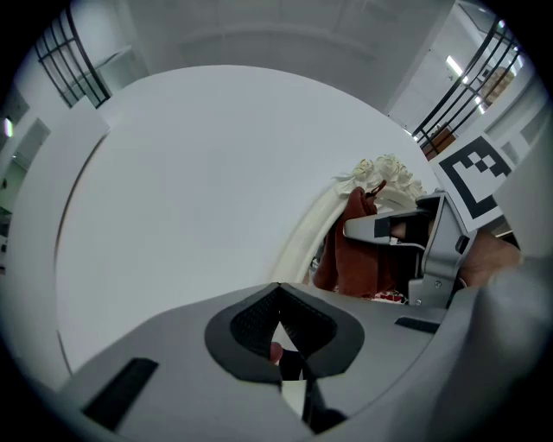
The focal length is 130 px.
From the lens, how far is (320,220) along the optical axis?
0.176m

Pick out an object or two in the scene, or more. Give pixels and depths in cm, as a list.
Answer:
- cloth (352, 255): 14.5 cm

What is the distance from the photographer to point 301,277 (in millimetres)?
152

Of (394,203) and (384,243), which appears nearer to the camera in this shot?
(384,243)

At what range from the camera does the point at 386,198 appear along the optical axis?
0.766 feet

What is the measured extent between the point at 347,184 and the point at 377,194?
9.9 cm

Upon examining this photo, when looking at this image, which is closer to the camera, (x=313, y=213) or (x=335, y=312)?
(x=335, y=312)

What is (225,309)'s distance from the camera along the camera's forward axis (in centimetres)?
6.2

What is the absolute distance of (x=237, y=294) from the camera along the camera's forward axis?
0.082 meters

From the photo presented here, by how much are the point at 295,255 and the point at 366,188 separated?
0.171 metres

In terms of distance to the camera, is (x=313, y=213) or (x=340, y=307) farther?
(x=313, y=213)

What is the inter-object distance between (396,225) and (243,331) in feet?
0.471

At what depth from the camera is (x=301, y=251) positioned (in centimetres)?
16.0

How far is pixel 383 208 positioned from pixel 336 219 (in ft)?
0.593

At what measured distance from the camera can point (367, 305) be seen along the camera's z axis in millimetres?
62

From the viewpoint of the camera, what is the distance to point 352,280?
0.137m

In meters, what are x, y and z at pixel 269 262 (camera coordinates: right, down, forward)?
(-0.011, 0.058, 0.169)

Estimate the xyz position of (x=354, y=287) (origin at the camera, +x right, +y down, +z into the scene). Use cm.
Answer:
(9.3, 8.2, 13.4)
